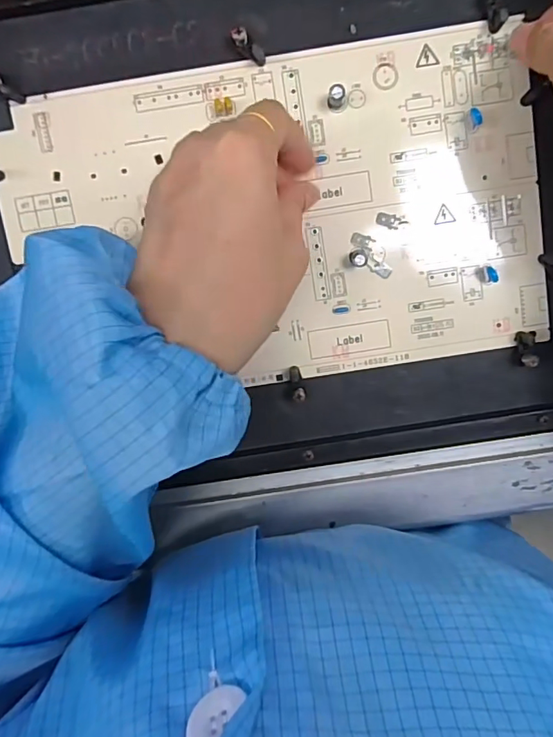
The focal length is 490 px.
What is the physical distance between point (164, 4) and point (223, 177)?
0.467ft

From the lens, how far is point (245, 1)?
24.3cm

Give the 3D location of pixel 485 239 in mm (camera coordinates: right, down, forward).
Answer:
(118, -73, 266)

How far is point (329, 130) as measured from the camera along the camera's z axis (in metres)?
0.257

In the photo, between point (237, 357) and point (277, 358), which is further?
point (277, 358)

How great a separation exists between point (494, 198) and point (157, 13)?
0.669ft

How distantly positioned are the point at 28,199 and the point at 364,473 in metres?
0.246

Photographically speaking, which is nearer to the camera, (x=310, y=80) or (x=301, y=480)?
(x=310, y=80)

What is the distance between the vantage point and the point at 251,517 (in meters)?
0.298

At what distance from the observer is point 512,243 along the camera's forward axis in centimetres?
26.5

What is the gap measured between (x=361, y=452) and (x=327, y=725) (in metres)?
0.148

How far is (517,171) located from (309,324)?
142 mm

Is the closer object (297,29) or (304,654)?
(304,654)

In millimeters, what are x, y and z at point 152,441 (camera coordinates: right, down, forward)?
(-39, 23, 164)

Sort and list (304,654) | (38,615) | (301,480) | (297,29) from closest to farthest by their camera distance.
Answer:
(304,654)
(38,615)
(297,29)
(301,480)

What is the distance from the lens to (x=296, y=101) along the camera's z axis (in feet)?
0.835

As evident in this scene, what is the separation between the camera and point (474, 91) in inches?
9.78

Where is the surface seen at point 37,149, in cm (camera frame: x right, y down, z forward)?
(-12.9, -12.0, 26.7)

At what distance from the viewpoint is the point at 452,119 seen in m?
0.252

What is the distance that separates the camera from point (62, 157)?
26.7cm

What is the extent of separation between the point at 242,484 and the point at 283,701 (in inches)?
5.73

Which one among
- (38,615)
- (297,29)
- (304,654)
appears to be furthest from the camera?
(297,29)

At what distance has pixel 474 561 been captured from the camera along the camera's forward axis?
0.210 metres
